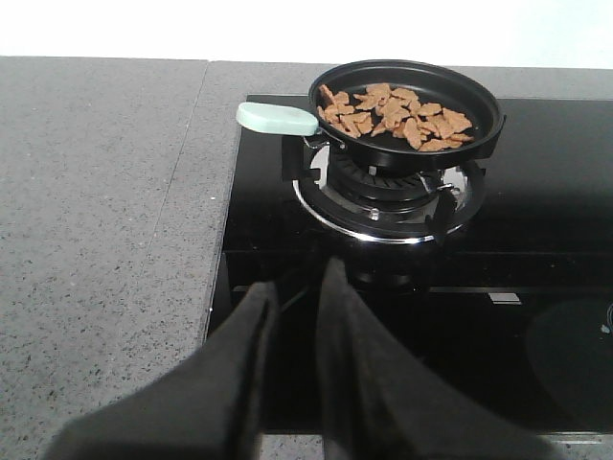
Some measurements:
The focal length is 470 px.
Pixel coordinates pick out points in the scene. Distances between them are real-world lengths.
The distance from the spot at <55, 288> to the spot at <515, 121> is 506 mm.
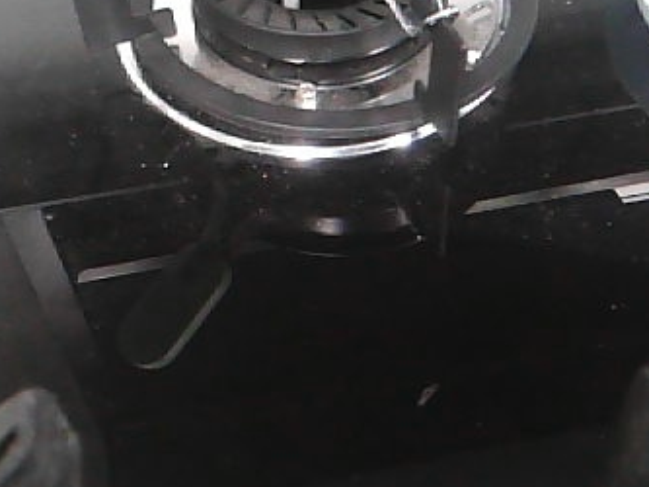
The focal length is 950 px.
The distance from the spot at <328, 458> to the spot at <624, 115> is 189 mm.
